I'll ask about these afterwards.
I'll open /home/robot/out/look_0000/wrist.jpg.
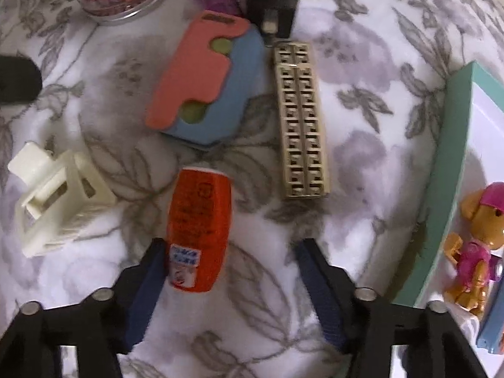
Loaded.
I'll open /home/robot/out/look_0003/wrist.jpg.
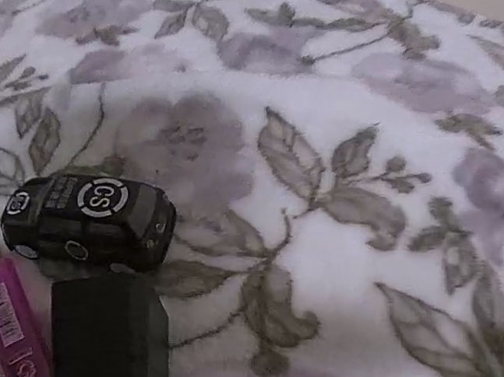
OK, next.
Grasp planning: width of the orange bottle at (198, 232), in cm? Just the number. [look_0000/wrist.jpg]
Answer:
2.6
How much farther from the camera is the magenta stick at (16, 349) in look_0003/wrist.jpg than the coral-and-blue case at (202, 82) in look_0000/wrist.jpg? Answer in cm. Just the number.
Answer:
4.4
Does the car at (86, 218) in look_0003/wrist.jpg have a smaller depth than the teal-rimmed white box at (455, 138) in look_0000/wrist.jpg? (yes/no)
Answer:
No.
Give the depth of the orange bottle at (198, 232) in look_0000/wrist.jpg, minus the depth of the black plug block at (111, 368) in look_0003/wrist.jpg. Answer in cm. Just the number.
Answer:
-2.3
